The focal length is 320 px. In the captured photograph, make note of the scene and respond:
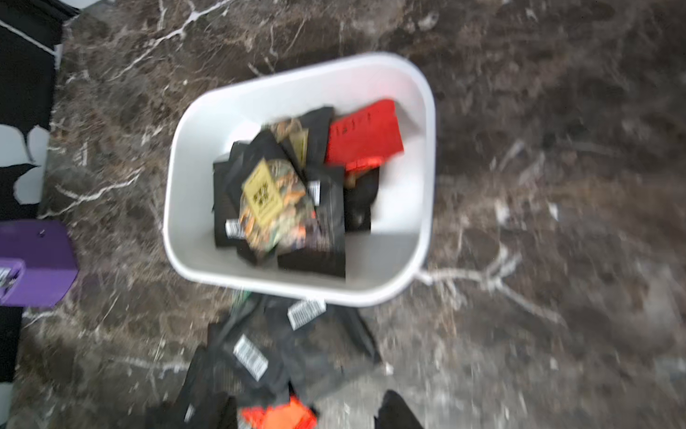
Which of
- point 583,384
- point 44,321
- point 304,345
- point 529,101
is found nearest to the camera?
point 583,384

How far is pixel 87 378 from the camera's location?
1.294 ft

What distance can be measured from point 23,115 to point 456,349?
29.44 inches

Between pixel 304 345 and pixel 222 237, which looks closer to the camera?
pixel 304 345

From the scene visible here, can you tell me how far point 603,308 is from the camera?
0.225m

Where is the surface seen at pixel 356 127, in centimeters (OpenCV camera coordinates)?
(0.9, -6.6, 26.7)

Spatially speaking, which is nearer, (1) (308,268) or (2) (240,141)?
(1) (308,268)

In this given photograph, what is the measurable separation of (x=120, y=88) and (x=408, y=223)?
18.34 inches

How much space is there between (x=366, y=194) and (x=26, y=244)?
0.492 metres

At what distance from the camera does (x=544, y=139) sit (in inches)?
9.76

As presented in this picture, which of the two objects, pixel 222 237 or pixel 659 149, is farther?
pixel 222 237

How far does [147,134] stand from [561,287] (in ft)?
1.556

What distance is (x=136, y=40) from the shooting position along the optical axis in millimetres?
439

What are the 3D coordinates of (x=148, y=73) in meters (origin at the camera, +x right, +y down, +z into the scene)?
(-0.279, -0.188, 0.420)

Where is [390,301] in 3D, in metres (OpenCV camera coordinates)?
(0.037, 0.068, 0.270)

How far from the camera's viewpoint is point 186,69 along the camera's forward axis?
0.392 m

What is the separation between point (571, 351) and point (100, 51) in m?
0.686

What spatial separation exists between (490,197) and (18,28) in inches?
30.42

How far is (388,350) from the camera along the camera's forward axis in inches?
10.45

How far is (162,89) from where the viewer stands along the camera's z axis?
405mm

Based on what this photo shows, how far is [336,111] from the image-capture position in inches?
11.43

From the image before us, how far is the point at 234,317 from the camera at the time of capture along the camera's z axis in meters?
0.295

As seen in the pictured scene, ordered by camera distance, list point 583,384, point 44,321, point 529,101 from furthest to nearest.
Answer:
point 44,321 → point 529,101 → point 583,384
